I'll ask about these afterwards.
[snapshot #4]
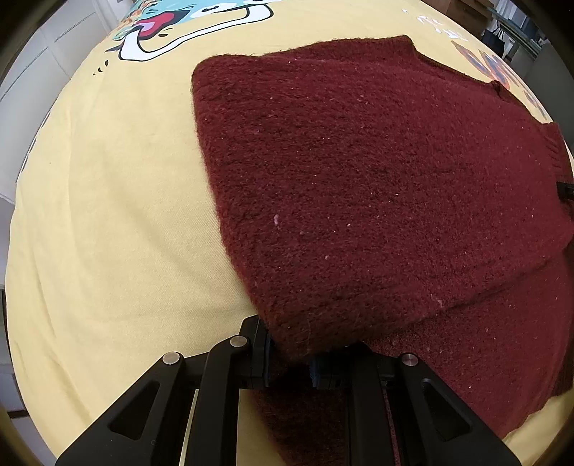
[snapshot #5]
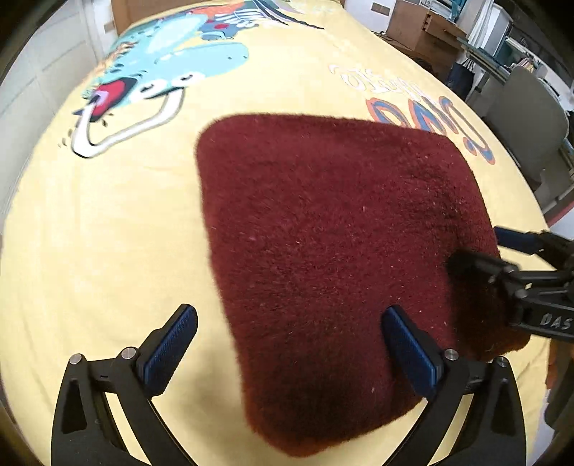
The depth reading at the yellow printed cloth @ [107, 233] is 17.1 cm.
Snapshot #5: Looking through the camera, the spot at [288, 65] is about 32.2 cm away.
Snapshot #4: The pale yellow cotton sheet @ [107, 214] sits 11.1 cm from the camera.
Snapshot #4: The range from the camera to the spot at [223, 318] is 9.8 cm.
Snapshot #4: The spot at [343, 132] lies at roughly 10.5 cm from the camera.
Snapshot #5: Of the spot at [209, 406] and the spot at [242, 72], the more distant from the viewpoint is the spot at [242, 72].
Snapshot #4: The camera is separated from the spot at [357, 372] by 6.3 cm.
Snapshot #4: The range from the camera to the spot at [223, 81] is 10.4 cm.
